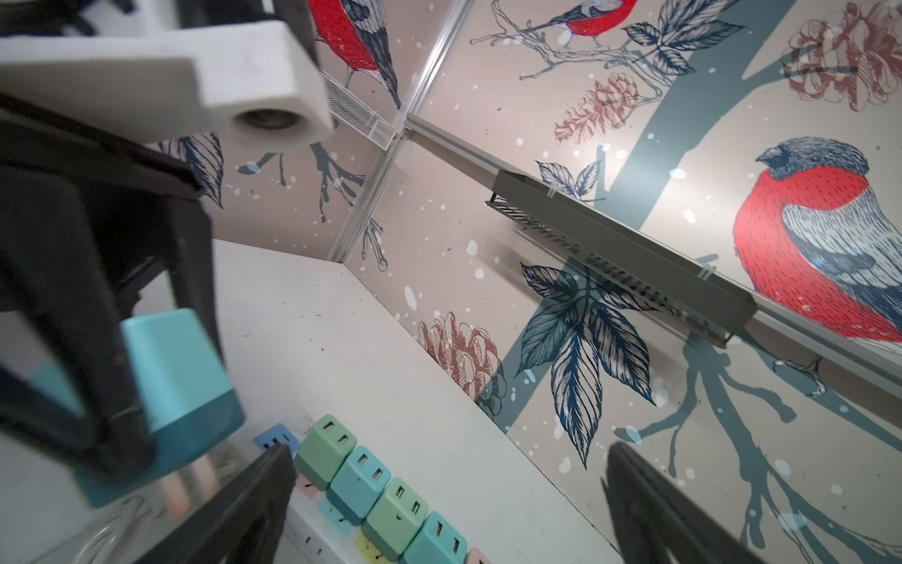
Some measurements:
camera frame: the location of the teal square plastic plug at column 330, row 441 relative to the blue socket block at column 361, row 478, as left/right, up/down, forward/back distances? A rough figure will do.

0.03 m left / 0.02 m up / 0.01 m forward

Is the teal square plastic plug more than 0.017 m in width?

yes

